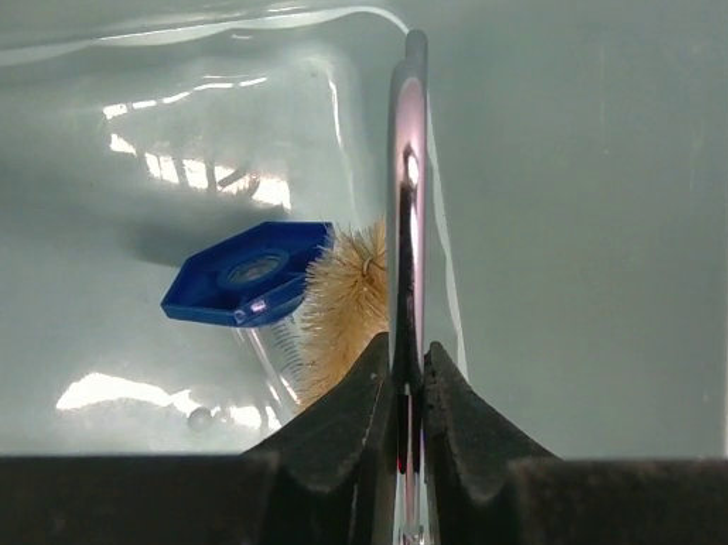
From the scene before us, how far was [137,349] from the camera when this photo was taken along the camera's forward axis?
8.20 inches

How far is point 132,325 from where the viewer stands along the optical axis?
206 millimetres

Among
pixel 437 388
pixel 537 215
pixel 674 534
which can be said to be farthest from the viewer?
pixel 537 215

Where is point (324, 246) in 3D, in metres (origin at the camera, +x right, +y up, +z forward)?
(-0.011, 0.007, 0.177)

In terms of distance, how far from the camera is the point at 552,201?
0.151 metres

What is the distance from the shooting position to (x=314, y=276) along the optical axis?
173 millimetres

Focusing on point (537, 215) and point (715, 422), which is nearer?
point (715, 422)

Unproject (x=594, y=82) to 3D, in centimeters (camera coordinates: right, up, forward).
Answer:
(4.9, 4.0, 12.5)

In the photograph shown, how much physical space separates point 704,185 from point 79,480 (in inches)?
4.60

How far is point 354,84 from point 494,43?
7.3 centimetres

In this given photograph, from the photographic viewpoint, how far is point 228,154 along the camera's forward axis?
0.677 feet

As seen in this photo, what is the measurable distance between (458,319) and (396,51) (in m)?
0.093

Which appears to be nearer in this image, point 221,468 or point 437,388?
point 221,468

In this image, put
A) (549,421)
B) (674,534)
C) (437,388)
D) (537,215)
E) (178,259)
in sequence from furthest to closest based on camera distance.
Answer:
1. (178,259)
2. (549,421)
3. (537,215)
4. (437,388)
5. (674,534)

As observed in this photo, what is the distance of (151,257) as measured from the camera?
0.204 metres

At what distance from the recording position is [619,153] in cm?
12.7

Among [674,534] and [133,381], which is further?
[133,381]

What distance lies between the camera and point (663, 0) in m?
0.105

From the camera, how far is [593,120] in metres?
0.130

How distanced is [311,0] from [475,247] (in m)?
0.098

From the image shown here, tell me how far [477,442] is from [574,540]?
53 millimetres

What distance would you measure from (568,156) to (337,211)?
104 millimetres

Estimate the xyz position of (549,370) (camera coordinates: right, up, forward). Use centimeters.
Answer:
(5.4, -2.9, 17.3)
